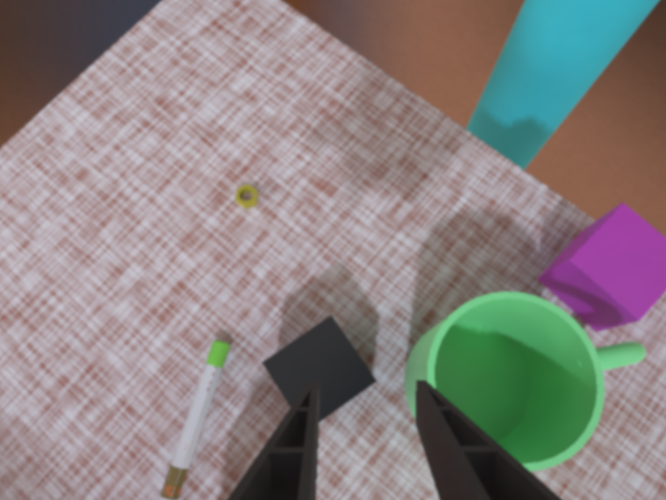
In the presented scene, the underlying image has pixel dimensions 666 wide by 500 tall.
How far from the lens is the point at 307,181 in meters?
0.32

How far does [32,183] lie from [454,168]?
27.2 cm

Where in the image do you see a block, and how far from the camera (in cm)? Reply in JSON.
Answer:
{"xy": [322, 364], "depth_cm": 24.3}

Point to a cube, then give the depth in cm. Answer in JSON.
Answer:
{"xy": [614, 270], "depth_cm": 25.8}

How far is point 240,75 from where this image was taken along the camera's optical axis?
34.7 centimetres

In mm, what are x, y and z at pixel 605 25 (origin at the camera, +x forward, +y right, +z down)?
(377, 200, -165)

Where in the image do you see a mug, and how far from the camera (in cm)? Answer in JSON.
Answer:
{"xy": [519, 373], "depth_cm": 28.4}

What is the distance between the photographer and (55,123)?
13.34 inches

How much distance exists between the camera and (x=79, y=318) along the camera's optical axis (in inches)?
11.84

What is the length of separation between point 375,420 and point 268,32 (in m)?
0.27

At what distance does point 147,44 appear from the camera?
0.36 meters

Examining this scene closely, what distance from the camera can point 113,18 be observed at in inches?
44.16

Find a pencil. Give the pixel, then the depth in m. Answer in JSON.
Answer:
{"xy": [179, 466], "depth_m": 0.267}

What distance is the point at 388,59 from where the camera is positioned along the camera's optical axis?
3.546 feet

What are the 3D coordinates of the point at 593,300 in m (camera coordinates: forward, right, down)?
(0.271, 0.140, 0.027)

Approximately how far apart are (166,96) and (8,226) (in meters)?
0.13

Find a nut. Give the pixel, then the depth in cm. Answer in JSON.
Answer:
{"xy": [243, 191], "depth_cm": 31.8}

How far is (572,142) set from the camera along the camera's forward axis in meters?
1.02
